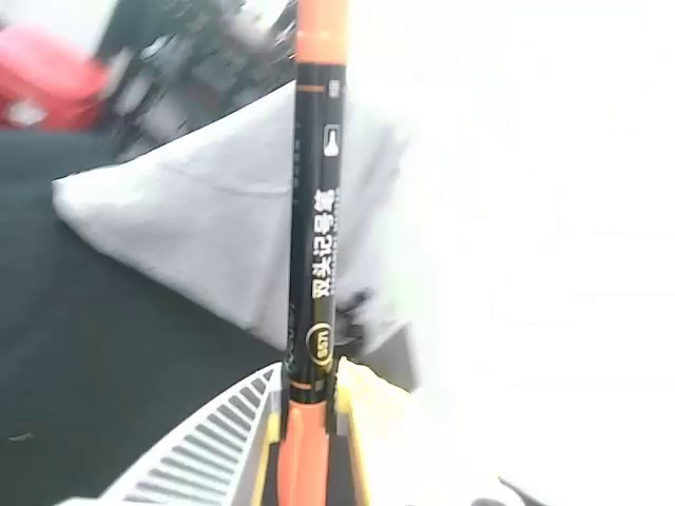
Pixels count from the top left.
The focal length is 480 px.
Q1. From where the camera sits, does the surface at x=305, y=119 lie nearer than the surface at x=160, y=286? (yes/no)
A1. yes

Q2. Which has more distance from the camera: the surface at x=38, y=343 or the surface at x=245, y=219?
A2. the surface at x=245, y=219

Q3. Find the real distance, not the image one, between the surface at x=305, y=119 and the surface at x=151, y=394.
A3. 12.6 inches

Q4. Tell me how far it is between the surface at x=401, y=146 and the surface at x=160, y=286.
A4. 11.3 inches

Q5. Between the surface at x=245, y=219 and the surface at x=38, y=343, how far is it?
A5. 7.2 inches

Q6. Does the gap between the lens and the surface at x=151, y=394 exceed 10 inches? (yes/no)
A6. yes

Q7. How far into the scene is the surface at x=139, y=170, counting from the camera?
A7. 16.6 inches

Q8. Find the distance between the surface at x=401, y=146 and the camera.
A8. 20.5 inches

